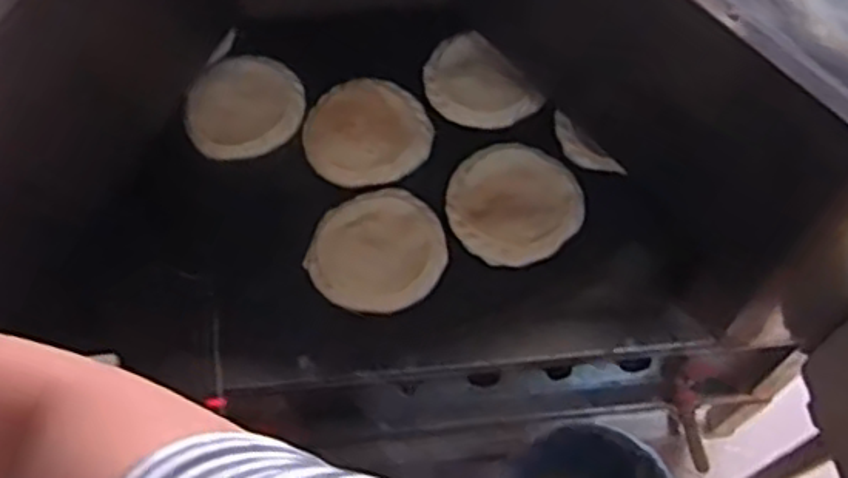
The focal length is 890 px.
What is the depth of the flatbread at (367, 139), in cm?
95.0
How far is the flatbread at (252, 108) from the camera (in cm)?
97.8
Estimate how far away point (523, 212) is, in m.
0.897
